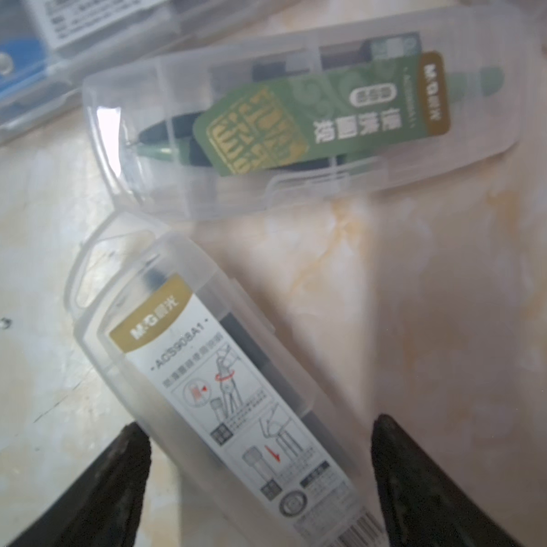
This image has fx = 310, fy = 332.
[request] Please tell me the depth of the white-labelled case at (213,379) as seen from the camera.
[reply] ~82 millimeters.
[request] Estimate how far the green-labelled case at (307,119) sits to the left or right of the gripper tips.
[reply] 12 millimeters right.
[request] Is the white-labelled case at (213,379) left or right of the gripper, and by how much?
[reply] 14 millimeters left.
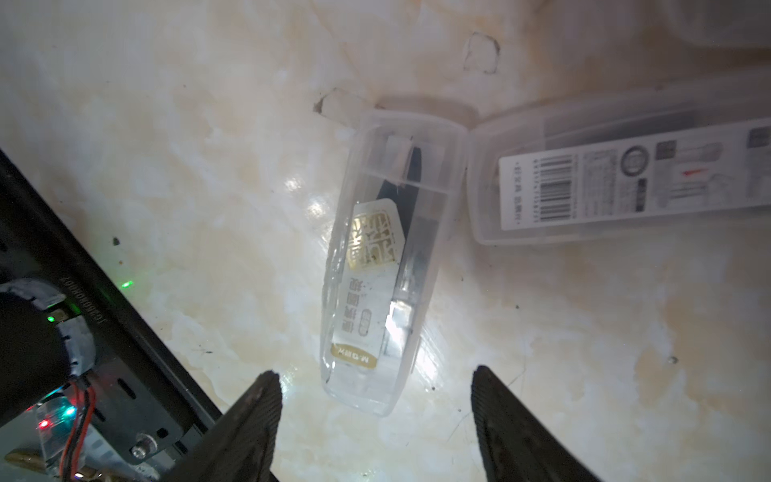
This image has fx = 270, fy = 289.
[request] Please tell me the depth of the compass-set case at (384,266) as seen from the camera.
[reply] ~113 millimeters.
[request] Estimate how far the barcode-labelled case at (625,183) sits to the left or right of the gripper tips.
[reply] 82 millimeters right.
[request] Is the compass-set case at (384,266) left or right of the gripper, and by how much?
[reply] 3 millimeters right.
